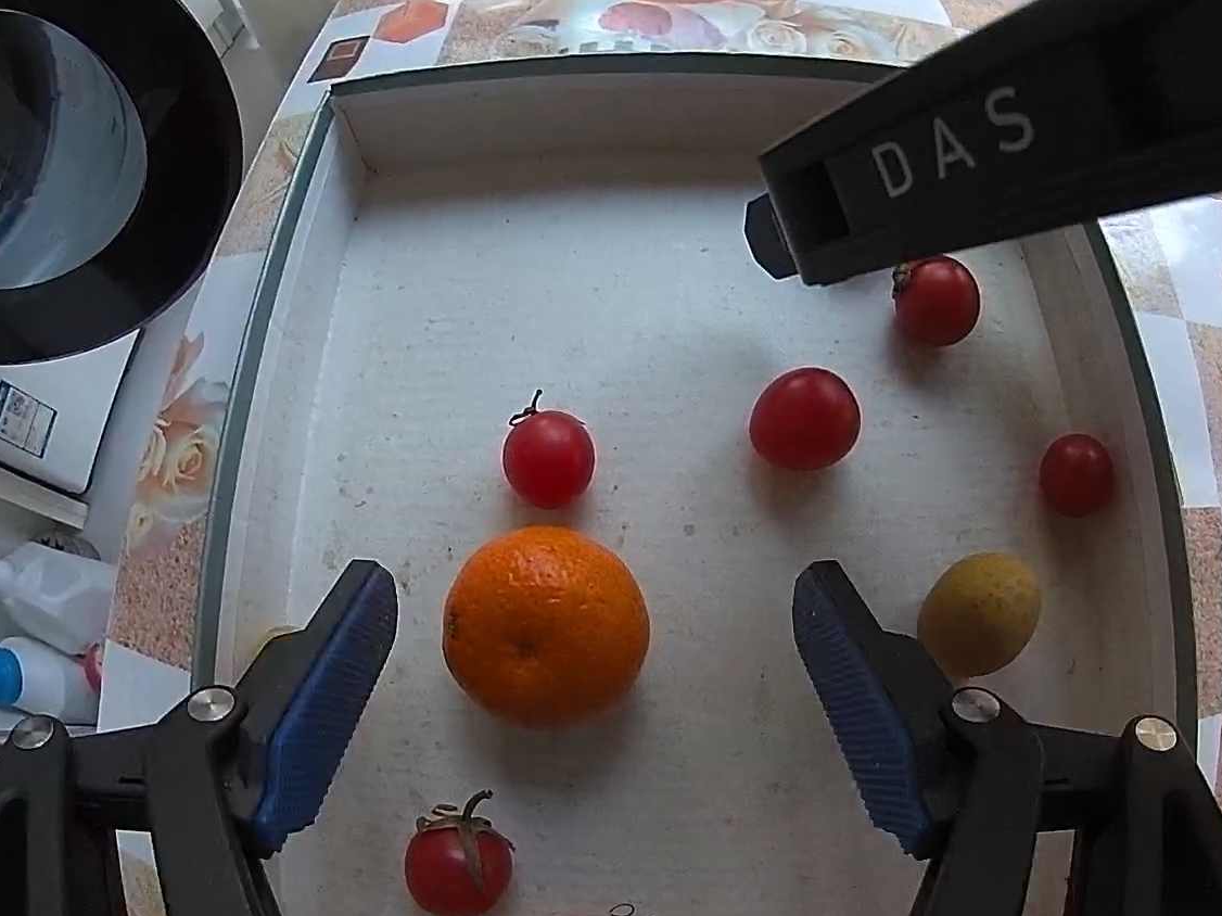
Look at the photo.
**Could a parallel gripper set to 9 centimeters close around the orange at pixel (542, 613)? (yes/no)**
Yes

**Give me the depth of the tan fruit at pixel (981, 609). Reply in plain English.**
I'd say 11.0 centimeters.

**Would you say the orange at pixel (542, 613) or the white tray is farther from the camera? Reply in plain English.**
The white tray.

